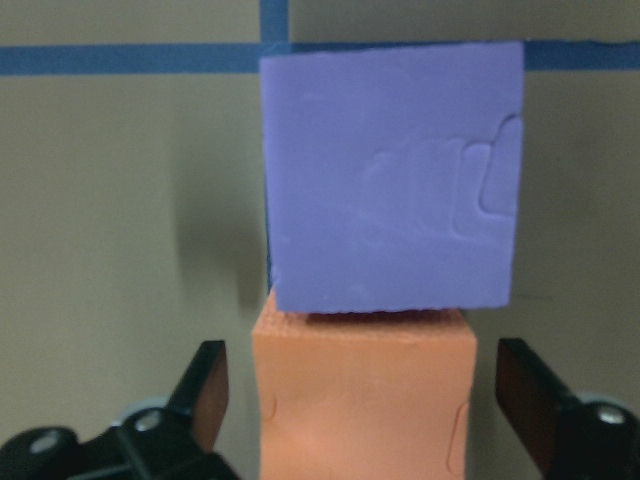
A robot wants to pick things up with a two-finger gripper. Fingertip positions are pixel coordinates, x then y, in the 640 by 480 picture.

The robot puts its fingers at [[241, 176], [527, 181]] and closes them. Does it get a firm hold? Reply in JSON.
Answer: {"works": true}

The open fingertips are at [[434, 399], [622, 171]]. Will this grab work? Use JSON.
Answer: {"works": false, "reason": "slips"}

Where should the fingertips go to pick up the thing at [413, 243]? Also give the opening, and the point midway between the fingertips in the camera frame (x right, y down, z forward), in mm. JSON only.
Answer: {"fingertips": [[245, 179], [524, 174]], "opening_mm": 82, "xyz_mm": [16, -18, 139]}

